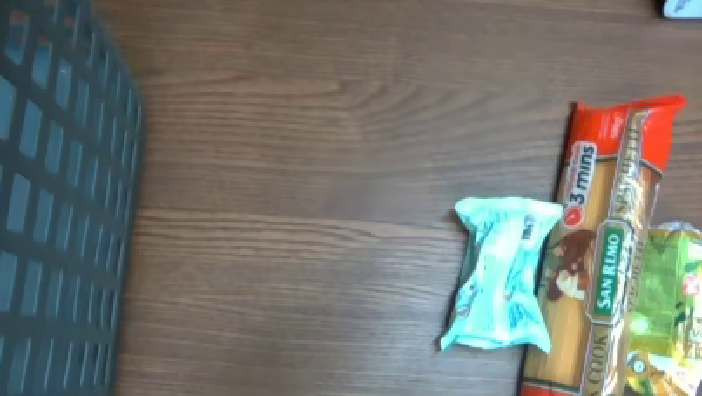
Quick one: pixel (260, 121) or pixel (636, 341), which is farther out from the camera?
pixel (260, 121)
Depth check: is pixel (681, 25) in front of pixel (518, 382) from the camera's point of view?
no
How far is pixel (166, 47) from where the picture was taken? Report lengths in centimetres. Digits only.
52.2
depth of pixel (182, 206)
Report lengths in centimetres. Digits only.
47.9
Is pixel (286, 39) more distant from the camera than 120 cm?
no
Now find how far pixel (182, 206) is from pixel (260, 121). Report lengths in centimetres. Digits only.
9.5
